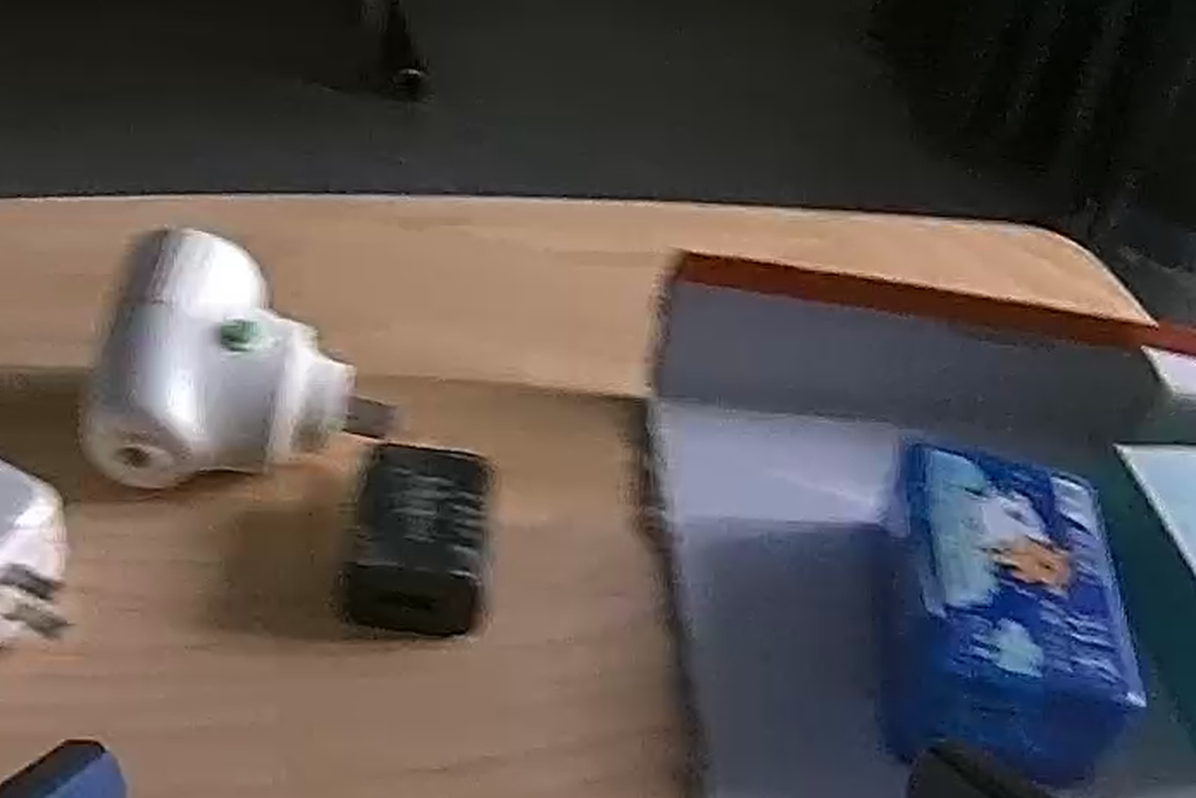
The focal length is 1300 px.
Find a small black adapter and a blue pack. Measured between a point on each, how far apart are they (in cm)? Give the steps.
Small black adapter: at (419, 540), depth ≈ 30.1 cm
Blue pack: at (1010, 614), depth ≈ 28.4 cm
Gap across the image ≈ 13.7 cm
Depth gap = 30.1 - 28.4 = 1.7 cm
Total distance = √(gap across the image² + depth gap²) = √(13.7² + 1.7²) = 13.8 cm
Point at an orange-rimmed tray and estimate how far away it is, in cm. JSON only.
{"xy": [934, 311], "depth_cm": 36.4}
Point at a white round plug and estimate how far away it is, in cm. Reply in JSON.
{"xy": [200, 373], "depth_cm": 30.8}
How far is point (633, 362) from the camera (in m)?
0.393
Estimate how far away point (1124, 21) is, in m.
1.124
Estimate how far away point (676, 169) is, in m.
1.246
